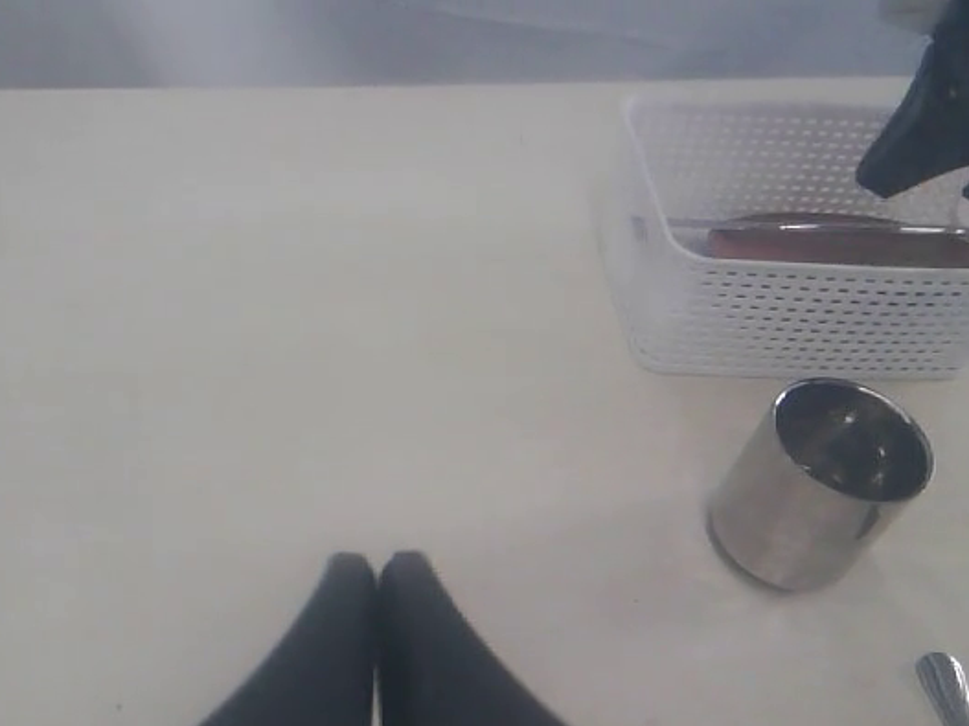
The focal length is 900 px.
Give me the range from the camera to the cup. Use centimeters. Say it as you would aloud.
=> Forty-one centimetres
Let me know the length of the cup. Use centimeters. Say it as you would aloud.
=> Ten centimetres
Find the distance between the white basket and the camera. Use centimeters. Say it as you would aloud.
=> Forty-eight centimetres
